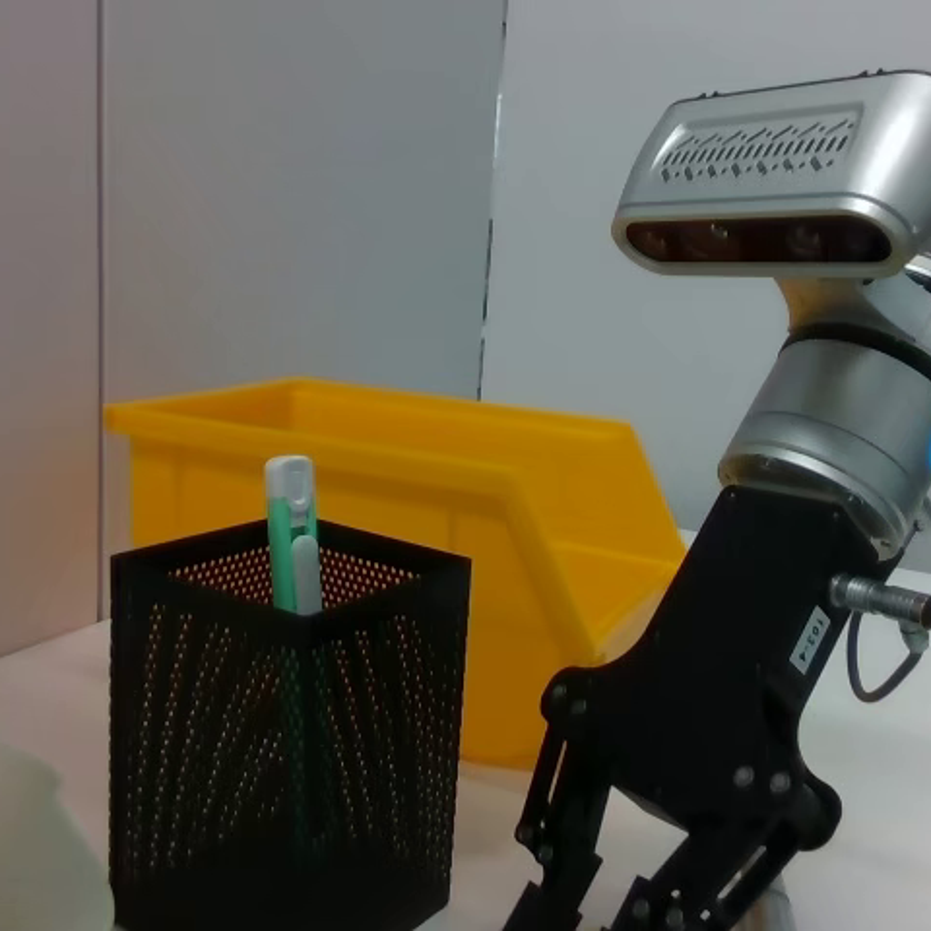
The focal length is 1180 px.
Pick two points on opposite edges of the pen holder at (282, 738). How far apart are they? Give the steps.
Actual size ≈ 9.7 cm
Edges: (113, 726), (458, 726)
Size in pixels = 458 − 113 = 345 px
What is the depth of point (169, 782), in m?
0.321
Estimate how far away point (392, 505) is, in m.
0.443
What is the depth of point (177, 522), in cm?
48.6
